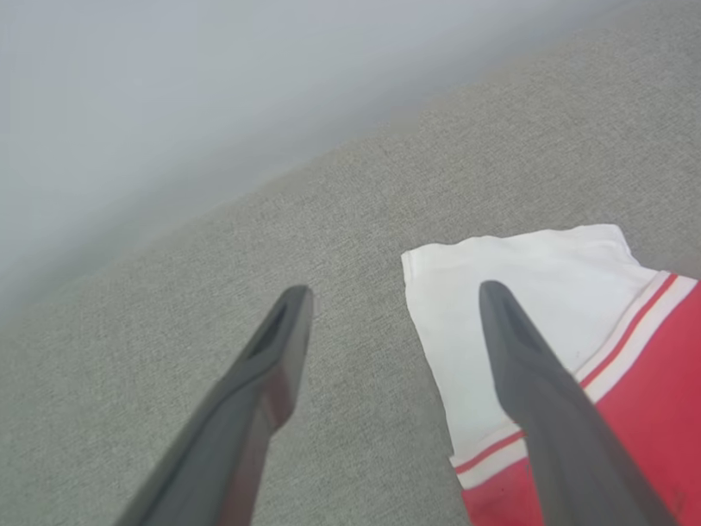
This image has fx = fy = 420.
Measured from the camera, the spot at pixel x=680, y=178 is 253mm away.
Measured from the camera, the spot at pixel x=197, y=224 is 361mm away.
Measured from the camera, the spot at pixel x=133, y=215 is 480mm away.
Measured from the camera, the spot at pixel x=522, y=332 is 81mm away.
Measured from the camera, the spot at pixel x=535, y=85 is 331mm away.
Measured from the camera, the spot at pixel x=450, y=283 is 263mm away.
